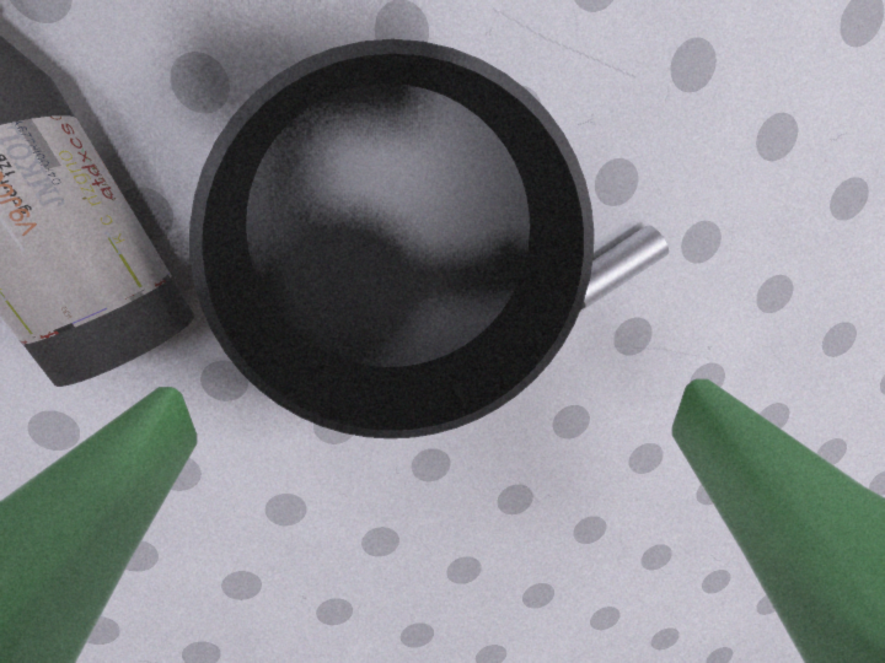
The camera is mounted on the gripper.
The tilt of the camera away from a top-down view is 23°.
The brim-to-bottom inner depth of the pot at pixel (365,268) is 1.7 inches.
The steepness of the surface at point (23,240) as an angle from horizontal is 14°.
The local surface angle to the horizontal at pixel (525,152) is 85°.
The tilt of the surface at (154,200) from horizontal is 0°.
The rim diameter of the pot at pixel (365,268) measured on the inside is 4.3 inches.
